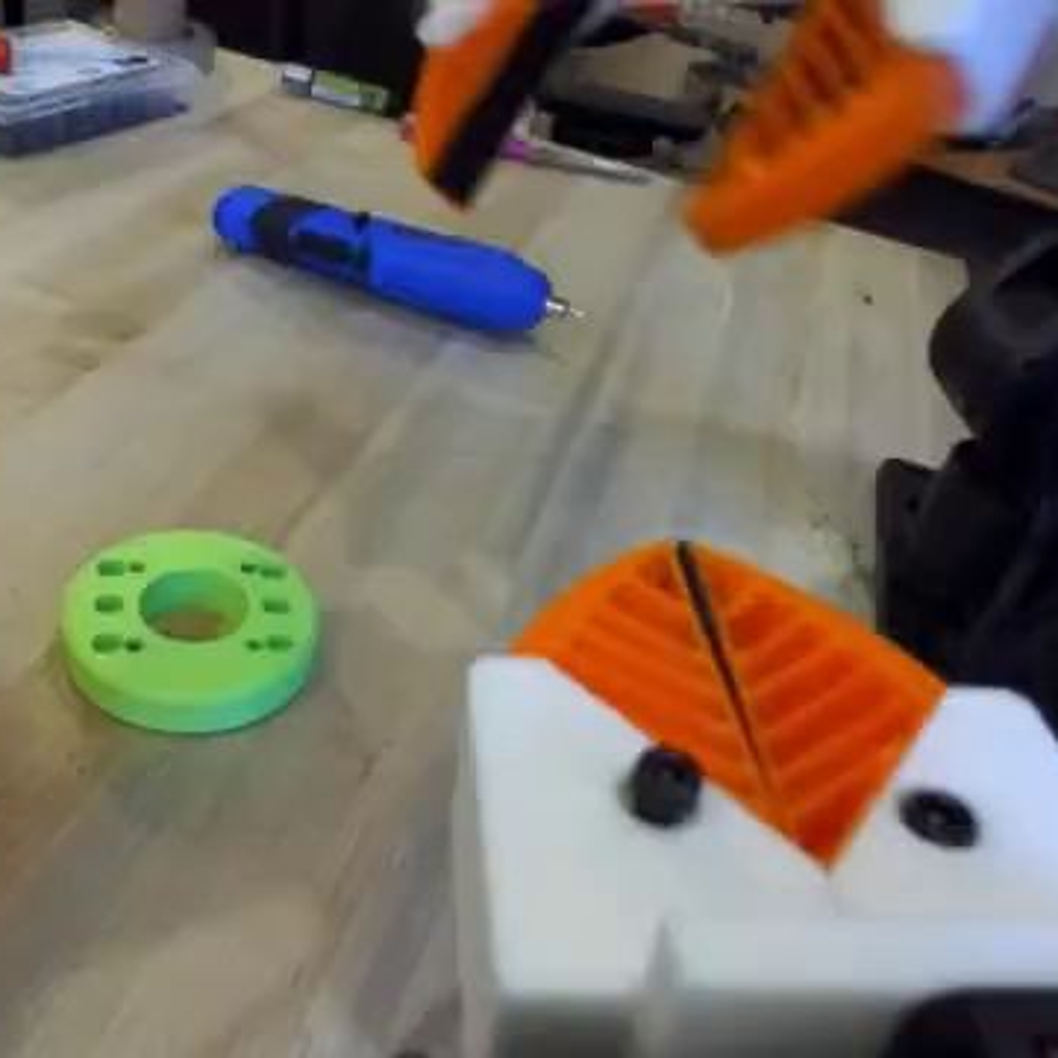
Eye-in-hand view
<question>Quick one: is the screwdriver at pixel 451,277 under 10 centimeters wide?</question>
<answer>Yes</answer>
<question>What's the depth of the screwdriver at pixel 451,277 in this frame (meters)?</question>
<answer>0.603 meters</answer>
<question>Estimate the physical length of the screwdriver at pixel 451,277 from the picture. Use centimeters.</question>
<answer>21.8 centimeters</answer>
